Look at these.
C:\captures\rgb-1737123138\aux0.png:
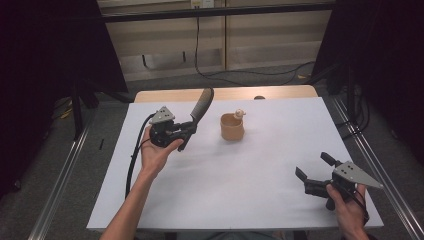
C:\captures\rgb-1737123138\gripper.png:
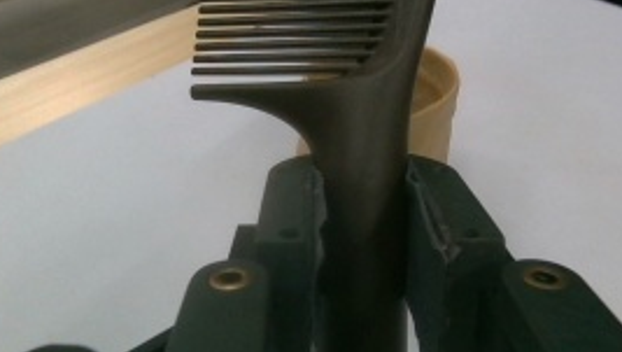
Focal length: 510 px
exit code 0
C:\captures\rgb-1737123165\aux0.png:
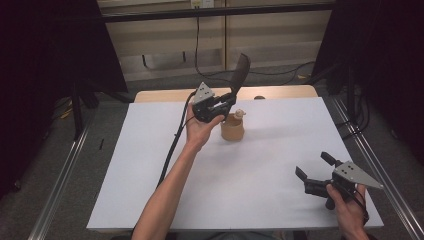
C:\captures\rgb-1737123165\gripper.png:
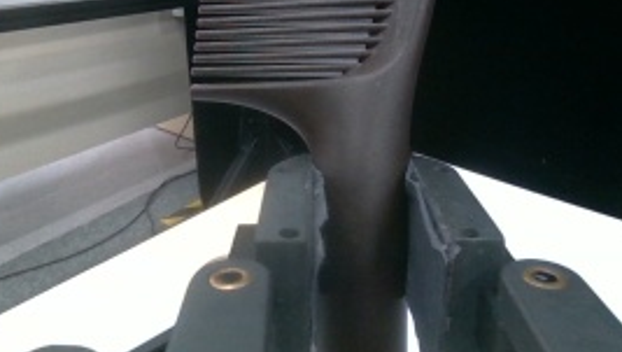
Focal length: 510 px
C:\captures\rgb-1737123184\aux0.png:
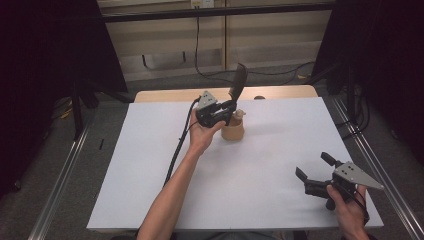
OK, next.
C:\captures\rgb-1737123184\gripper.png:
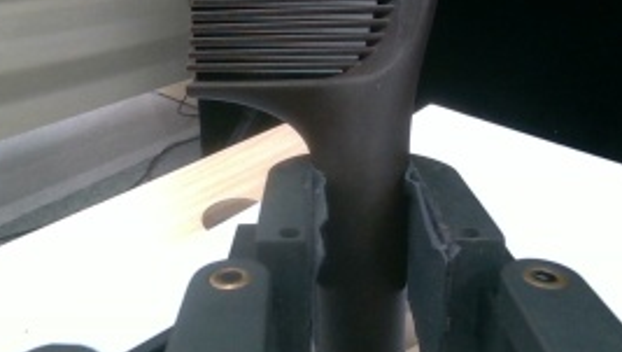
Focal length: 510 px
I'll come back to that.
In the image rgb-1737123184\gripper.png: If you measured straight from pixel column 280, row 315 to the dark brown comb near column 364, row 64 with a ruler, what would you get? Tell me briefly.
47 mm or so.
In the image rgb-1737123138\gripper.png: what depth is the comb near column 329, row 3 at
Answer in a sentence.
It's 85 mm away.
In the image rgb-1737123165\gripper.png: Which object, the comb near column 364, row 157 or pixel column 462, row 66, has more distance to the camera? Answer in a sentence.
Pixel column 462, row 66 is further away.
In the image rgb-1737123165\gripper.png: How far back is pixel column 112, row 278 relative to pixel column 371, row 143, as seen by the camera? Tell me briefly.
Around 278 mm deeper.
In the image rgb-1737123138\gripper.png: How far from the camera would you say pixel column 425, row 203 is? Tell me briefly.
87 mm from the camera.
